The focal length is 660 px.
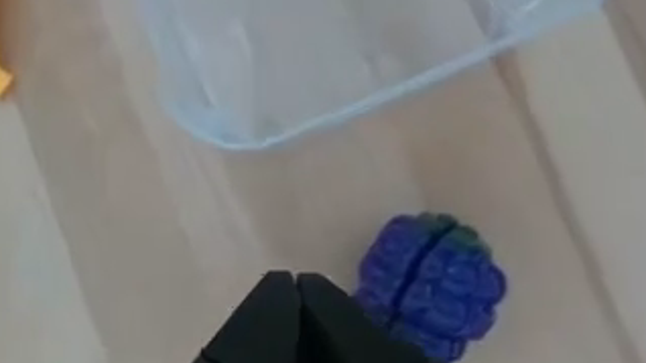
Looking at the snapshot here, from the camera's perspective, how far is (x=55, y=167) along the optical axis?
0.841 ft

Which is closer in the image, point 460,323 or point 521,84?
point 460,323

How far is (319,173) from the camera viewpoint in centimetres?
26.1

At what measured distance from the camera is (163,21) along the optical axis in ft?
0.863

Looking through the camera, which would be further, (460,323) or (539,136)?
(539,136)

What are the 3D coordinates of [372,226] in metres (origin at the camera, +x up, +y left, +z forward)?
(-0.017, -0.018, 0.260)

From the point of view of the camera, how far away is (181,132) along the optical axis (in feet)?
0.852

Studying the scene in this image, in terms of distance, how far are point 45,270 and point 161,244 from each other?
4.9 centimetres

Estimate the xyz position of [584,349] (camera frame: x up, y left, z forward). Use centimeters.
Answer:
(-6.4, -9.7, 25.9)

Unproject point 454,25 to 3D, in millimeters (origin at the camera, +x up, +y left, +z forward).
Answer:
(61, -50, 268)

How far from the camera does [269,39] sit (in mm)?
264

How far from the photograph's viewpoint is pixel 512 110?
0.872 ft

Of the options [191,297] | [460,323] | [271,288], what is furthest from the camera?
[191,297]

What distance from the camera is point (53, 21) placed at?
26.1 cm

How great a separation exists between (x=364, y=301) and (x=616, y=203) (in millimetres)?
107

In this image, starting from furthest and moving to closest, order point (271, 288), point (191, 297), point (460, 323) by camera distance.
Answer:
point (191, 297)
point (460, 323)
point (271, 288)

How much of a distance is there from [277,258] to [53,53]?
4.89 inches

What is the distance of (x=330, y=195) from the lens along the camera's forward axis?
260 millimetres

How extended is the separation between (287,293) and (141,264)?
0.566 feet

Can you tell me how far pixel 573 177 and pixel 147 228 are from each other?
0.166 m

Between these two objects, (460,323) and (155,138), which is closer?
(460,323)

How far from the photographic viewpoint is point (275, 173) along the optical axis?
0.853ft

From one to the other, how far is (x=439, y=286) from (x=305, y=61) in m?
0.104
